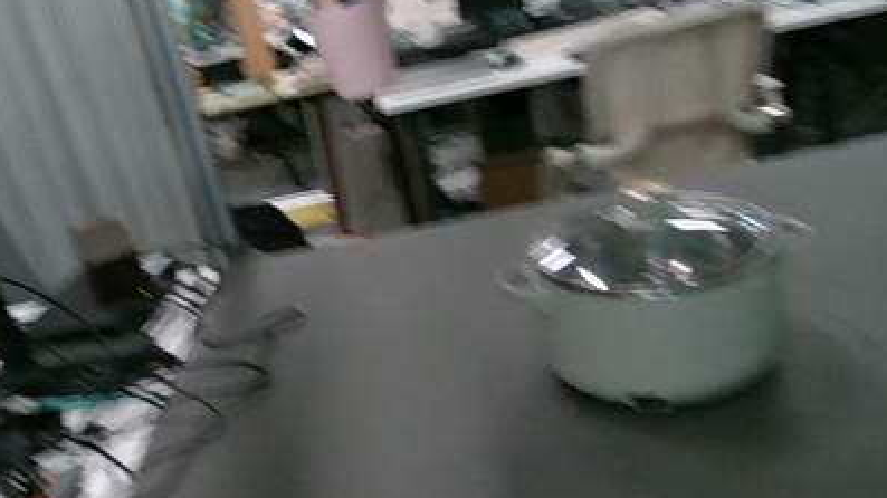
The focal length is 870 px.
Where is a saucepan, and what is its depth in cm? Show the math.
Position in the image: (655, 280)
Edges: (519, 261), (783, 328)
Size in pixels = √((783 - 519)² + (328 - 261)²) = 272 px
True size ≈ 26.6 cm
Depth = focal length · true size / size in pixels = 870 · 26.6 / 272 = 85.1 cm
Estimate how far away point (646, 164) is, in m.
2.130
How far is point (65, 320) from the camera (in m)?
1.281
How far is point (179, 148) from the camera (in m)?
1.424
